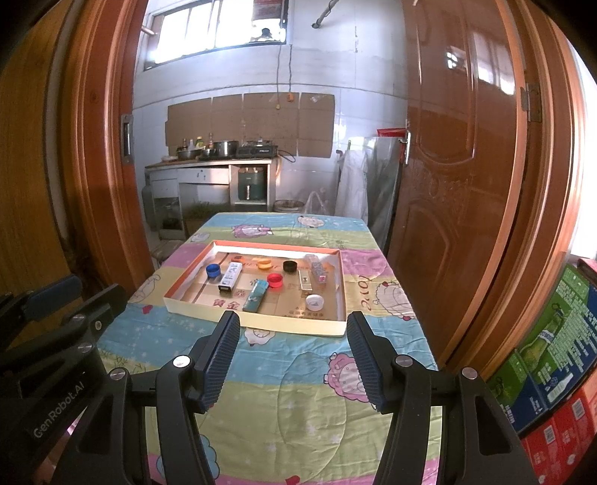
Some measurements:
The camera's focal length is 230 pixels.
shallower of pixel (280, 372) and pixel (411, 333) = Pixel (280, 372).
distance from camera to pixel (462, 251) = 56.3 centimetres.
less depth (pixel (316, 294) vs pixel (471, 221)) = Pixel (316, 294).
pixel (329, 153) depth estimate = 215.3 centimetres.
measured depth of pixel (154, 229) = 218.2 centimetres.
